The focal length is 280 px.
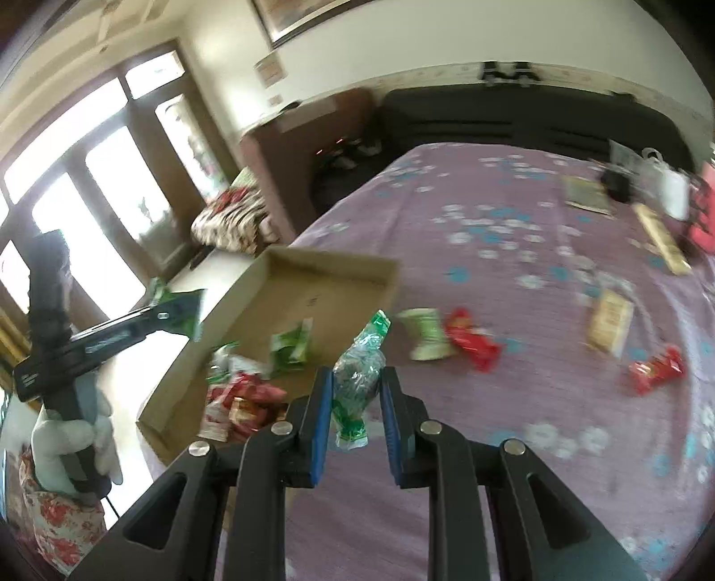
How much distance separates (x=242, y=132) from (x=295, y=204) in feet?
6.630

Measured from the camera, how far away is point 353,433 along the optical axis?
111 mm

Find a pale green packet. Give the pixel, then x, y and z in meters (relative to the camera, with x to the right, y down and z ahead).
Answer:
[426, 335], at (0.062, 0.029, 0.237)

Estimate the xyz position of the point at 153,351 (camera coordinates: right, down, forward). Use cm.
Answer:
(-161.9, 38.4, 172.0)

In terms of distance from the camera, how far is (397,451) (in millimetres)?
72

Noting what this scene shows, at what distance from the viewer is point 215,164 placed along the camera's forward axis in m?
2.642

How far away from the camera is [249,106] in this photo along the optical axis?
2113 mm

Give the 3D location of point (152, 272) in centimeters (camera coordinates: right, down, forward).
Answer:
(-220.4, -32.7, 234.7)

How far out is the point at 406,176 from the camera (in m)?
0.508

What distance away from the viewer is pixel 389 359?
25.2 cm

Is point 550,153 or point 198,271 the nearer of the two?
point 550,153

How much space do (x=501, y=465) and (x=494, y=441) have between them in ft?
0.466

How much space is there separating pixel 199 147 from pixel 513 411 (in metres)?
3.498

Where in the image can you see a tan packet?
[610, 323]

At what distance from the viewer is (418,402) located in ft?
0.306

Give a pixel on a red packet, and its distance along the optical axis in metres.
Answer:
(473,339), 0.221 metres

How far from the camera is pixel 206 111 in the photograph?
2263 mm

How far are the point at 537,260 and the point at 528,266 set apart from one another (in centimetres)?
1.6

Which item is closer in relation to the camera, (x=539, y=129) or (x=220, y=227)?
(x=539, y=129)
